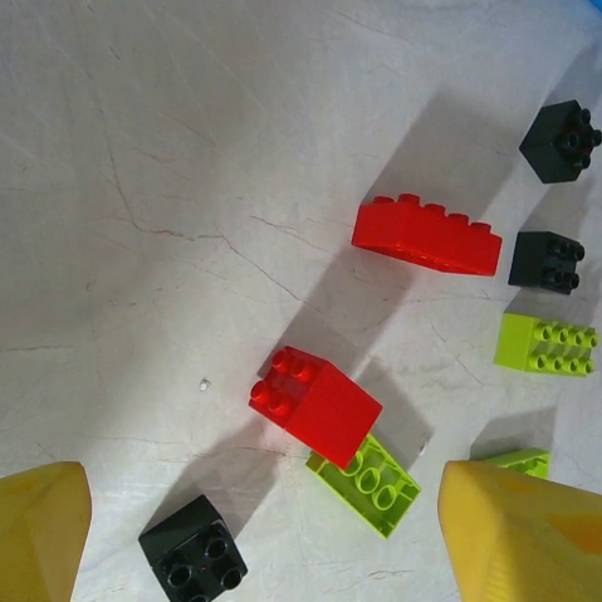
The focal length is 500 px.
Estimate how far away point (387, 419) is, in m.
0.254
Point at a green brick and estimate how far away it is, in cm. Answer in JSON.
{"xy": [376, 488], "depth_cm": 23.8}
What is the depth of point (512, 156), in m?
0.274
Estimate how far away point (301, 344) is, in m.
0.224
